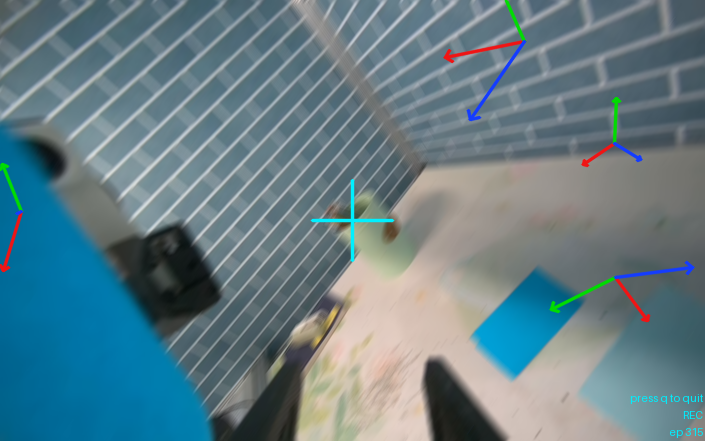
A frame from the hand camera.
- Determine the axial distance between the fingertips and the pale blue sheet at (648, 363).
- 3.7 in
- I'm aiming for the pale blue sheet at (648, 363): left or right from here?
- Right
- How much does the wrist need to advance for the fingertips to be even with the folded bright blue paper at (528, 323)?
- 6.5 in
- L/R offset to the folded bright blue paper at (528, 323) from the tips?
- 8.3 in to the right
